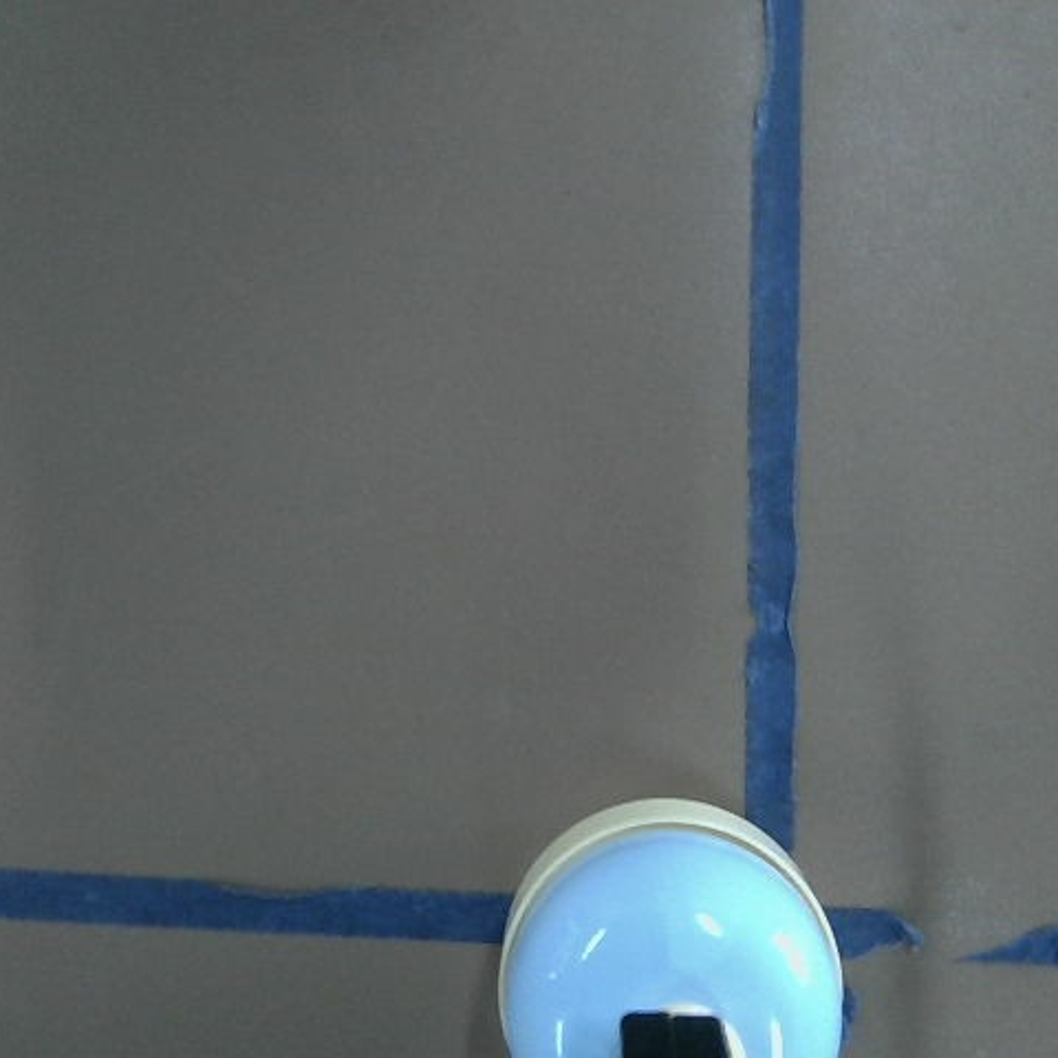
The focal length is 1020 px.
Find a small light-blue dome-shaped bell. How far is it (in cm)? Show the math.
Location: (666, 931)
Edge pixels: (508, 929), (829, 929)
Size in pixels = 829 − 508 = 321 px
Actual size ≈ 5.7 cm
Depth = focal length × actual size ÷ size in pixels = 1020 × 5.7 ÷ 321 = 18.1 cm
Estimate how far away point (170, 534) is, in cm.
20.8
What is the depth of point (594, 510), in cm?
20.6
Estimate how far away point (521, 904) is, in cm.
18.8
